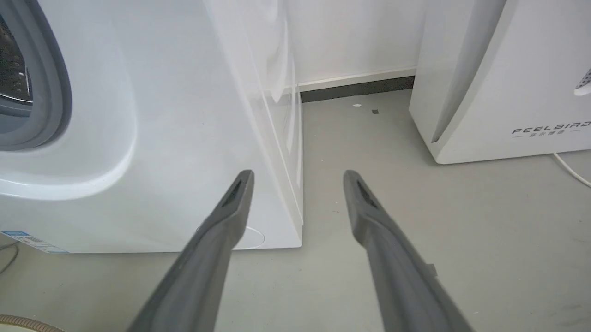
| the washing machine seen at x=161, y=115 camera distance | 19.8 cm. |
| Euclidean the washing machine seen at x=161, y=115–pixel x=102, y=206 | 22.9 cm. |
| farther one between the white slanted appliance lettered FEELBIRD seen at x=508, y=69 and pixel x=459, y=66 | Pixel x=459, y=66. |
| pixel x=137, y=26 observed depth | 14.5 cm. |
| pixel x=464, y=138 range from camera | 43.4 cm. |
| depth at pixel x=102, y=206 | 32.2 cm. |
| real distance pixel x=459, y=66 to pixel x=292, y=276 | 46.5 cm. |
